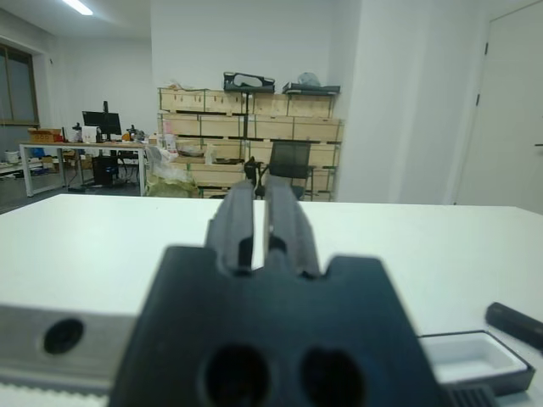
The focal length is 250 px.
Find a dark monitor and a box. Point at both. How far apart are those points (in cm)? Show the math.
Dark monitor: at (108, 122), depth ~ 345.5 cm
Box: at (44, 135), depth ~ 320.1 cm
Difference across the image ~ 73.4 cm
Depth difference = 345.5 - 320.1 = 25.4 cm
Distance = sqrt(difference across the image**2 + depth difference**2) = sqrt(73.4**2 + 25.4**2) = 77.7 cm
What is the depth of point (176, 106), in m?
2.976
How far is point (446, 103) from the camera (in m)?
2.375
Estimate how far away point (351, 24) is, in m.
2.478
